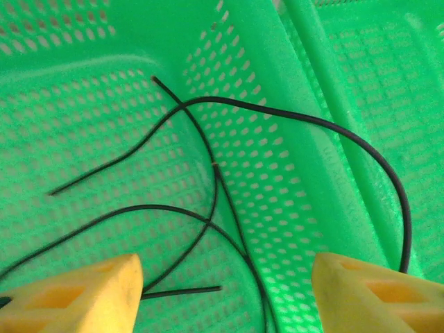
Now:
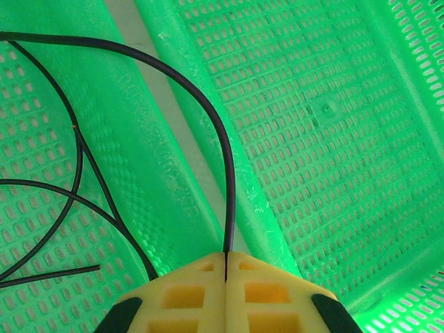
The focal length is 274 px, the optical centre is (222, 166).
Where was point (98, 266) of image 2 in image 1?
[219, 287]
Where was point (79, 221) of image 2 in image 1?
[206, 245]
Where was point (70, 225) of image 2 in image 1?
[199, 248]
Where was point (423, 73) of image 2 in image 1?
out of view
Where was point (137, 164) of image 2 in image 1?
[326, 212]
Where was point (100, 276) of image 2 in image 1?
[220, 296]
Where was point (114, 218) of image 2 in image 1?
[239, 245]
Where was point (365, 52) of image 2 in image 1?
[433, 109]
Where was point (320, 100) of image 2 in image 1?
[397, 150]
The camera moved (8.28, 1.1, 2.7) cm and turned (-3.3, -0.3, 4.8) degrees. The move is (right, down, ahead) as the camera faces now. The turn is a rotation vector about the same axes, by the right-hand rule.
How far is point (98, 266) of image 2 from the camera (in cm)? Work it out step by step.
In image 1: (219, 287)
Lens distortion: small
With the camera's turn undone = (219, 287) rotated by (3.3, 0.3, -4.8) degrees = (230, 268)
Parallax in x = 230 − 98 = 132 px
Pixels from centre = 230 − 222 = 8 px
Depth = (focal length × move right − pixels from centre × move ahead) ÷ parallax = (274 × 8.28 − 8 × 2.7) ÷ 132 = (2268.72 − 21.6) ÷ 132 = 2247.12 ÷ 132 = 17.0 cm
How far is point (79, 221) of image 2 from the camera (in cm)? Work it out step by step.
In image 1: (206, 245)
Lens distortion: small
With the camera's turn undone = (206, 245) rotated by (3.3, 0.3, -4.8) degrees = (214, 229)
Parallax in x = 214 − 79 = 135 px
Pixels from centre = 214 − 222 = -8 px
Depth = (focal length × move right − pixels from centre × move ahead) ÷ parallax = (274 × 8.28 − (-8) × 2.7) ÷ 135 = (2268.72 − (-21.6)) ÷ 135 = 2290.32 ÷ 135 = 17.0 cm
